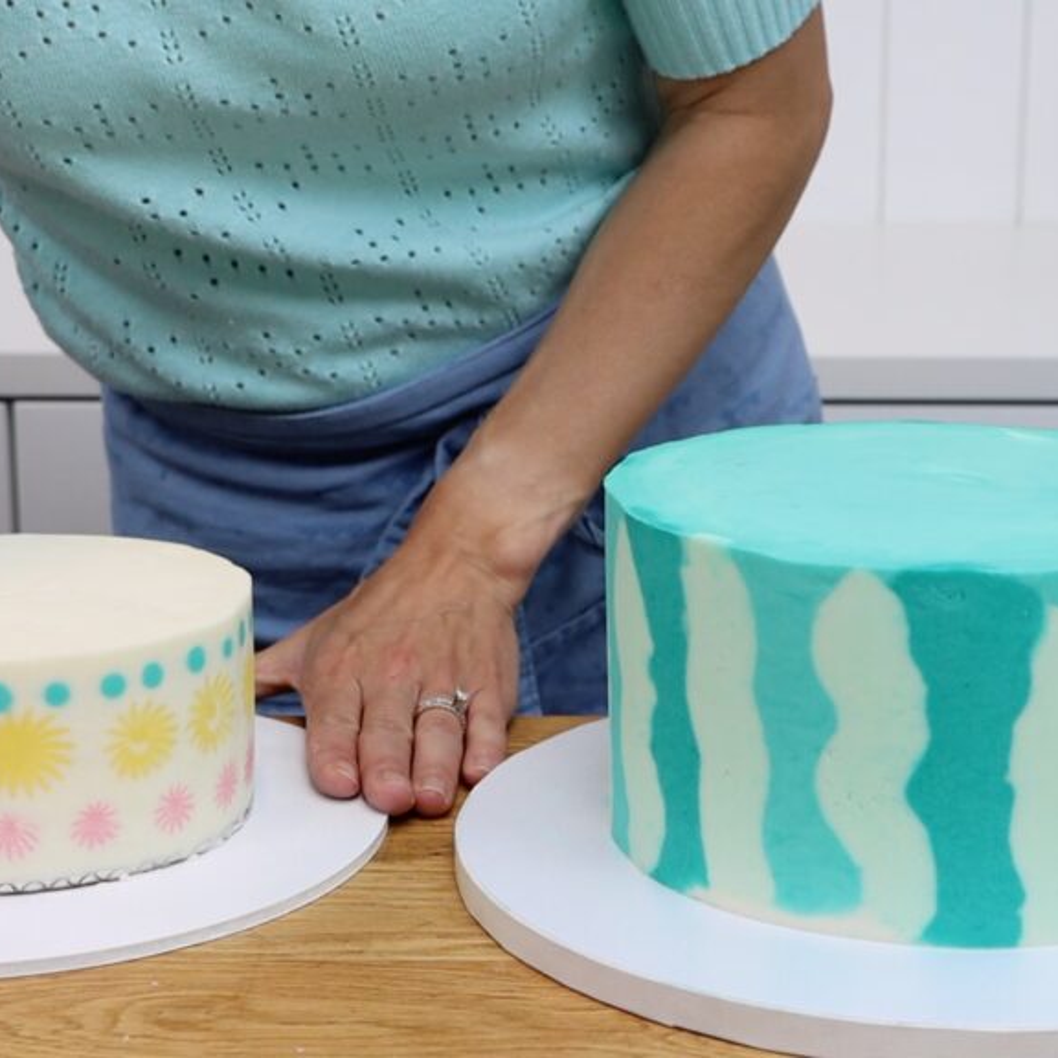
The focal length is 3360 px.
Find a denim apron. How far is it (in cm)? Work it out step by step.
Location: (392, 463)
Opposite edges: (114, 526), (814, 419)
Size in pixels = √((814 − 114)² + (526 − 419)²) = 708 px
True size ≈ 29.6 cm
Depth = focal length × true size ÷ size in pixels = 3360 × 29.6 ÷ 708 = 140.5 cm
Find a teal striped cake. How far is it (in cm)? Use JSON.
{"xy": [945, 678], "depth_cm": 95.7}
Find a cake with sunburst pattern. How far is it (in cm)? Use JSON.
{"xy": [6, 708], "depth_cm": 100.4}
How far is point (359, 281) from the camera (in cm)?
131.4
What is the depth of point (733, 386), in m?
1.415
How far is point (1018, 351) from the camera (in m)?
1.774
